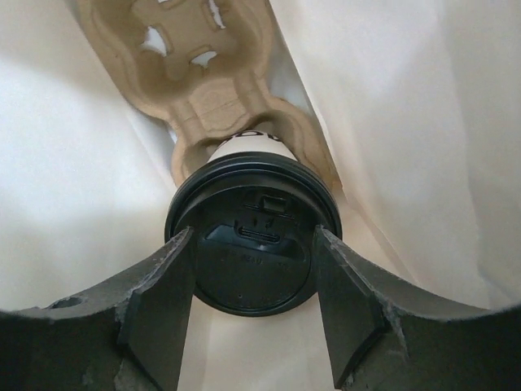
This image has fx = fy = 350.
Prompt: Determine whether the black lid at (254,201) is within 2.7 centimeters of the end-effector fingertips. Answer in JSON.
Response: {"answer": true}

